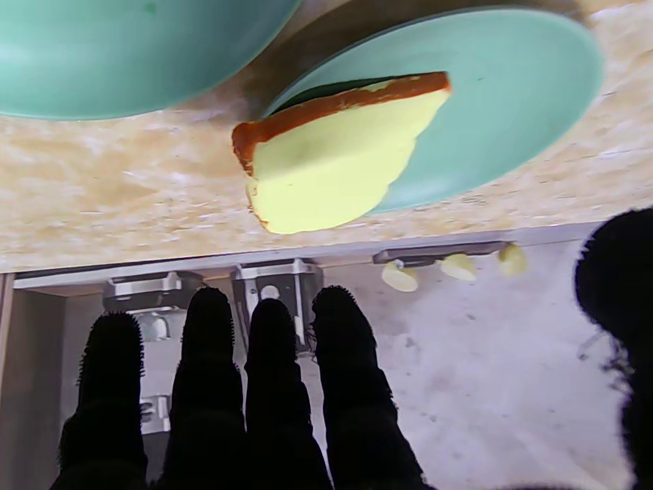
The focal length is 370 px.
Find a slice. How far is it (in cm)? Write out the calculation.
Pixel: (330, 164)
Opposite edges: (245, 186), (421, 133)
Size in pixels = sqrt((421 - 245)^2 + (186 - 133)^2) = 184 px
Physical size: about 10.2 cm
Distance from the camera = focal length * physical size / size in pixels = 370 * 10.2 / 184 = 20.5 cm
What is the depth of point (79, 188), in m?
0.250
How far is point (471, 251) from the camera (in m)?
0.491
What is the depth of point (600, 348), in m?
0.478
